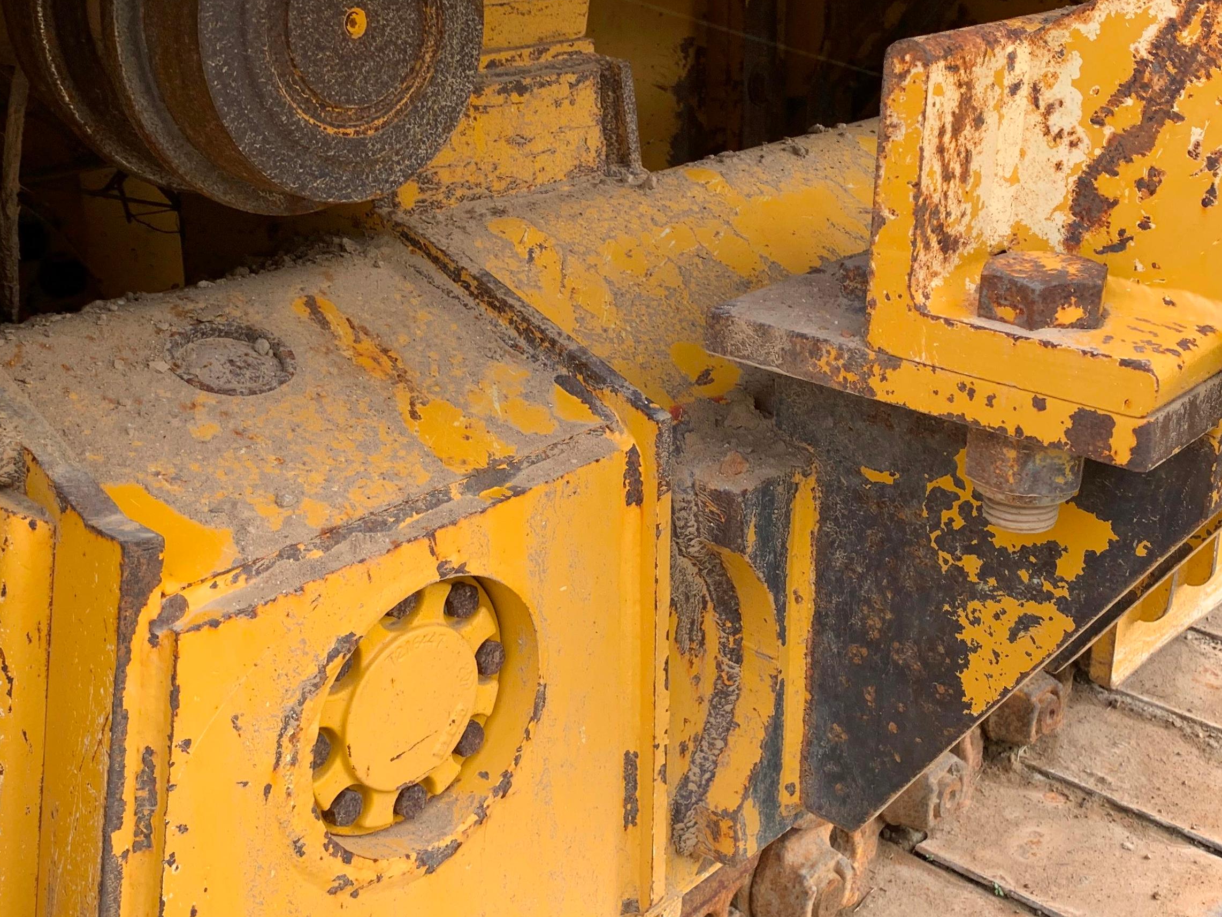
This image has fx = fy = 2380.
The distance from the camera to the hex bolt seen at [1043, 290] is 114.9 centimeters.
